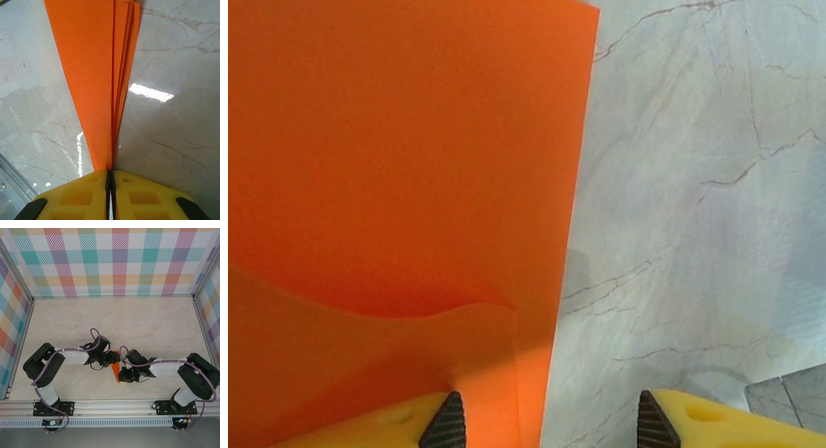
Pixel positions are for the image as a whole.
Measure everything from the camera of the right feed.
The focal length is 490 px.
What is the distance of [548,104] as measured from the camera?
88 millimetres

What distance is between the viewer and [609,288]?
0.383 feet

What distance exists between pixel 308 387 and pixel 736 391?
0.568 ft

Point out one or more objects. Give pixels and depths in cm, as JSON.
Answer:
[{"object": "plane", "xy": [376, 178], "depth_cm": 7.2}]

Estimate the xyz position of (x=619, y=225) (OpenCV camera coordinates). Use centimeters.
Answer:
(2.1, 0.0, 11.2)

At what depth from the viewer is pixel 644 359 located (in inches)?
5.41

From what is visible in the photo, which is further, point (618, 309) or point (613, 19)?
point (618, 309)

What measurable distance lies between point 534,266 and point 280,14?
59 millimetres

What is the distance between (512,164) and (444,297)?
26 mm

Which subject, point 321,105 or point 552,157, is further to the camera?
point 552,157

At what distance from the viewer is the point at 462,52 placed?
2.92 inches

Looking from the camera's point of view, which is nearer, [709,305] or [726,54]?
[726,54]

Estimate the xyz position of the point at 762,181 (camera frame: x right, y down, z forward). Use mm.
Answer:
(76, -14, 155)

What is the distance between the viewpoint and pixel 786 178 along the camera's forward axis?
168 mm

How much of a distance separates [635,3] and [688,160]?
1.71 inches

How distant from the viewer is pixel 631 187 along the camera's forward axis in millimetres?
111

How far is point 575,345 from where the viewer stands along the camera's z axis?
11.4 centimetres

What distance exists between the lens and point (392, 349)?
8.1cm
